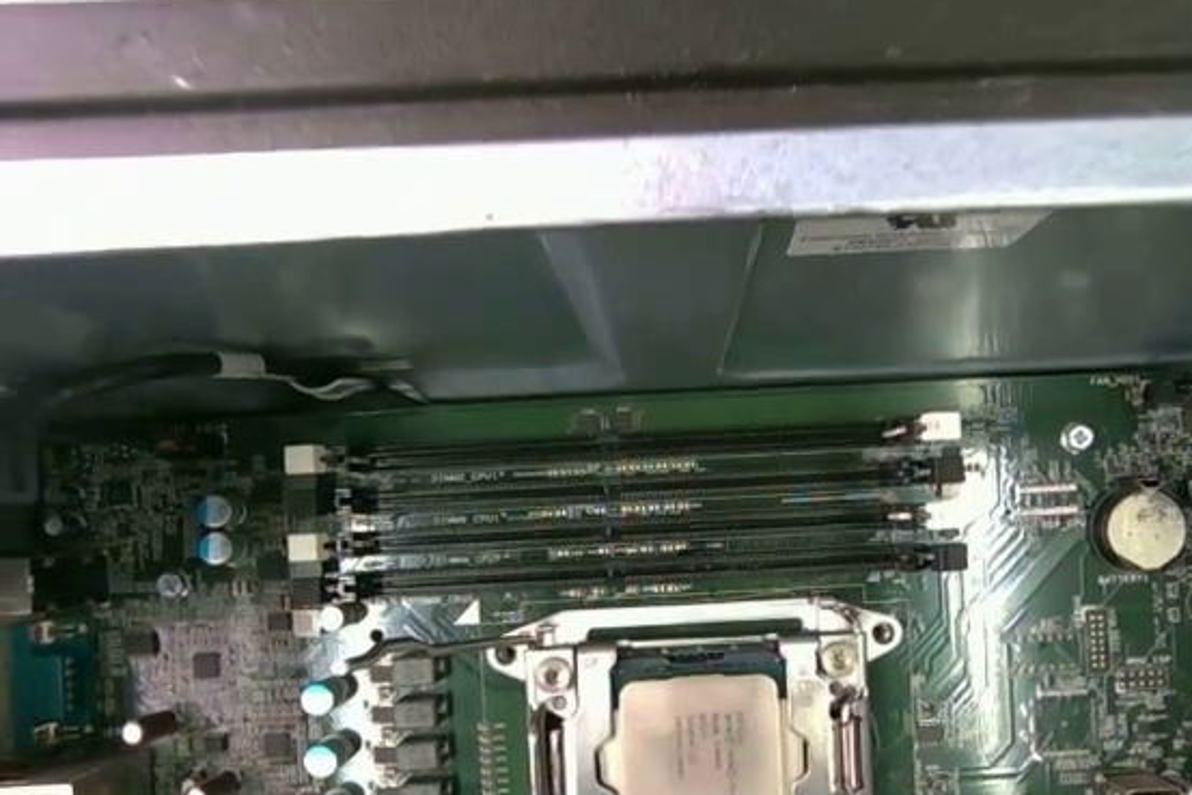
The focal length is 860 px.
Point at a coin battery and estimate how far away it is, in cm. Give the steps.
Pixel: (1139, 526)
Edge pixels: (1106, 494), (1173, 562)
Apparent span = √((1173 - 1106)² + (562 - 494)²) = 95 px
Actual span ≈ 2.3 cm
Distance from the camera = focal length · actual span / apparent span = 860 · 2.3 / 95 = 20.8 cm
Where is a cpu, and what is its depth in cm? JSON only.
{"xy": [703, 742], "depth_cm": 20.5}
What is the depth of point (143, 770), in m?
0.208
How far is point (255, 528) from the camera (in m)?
0.212
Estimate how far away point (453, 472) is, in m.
0.211
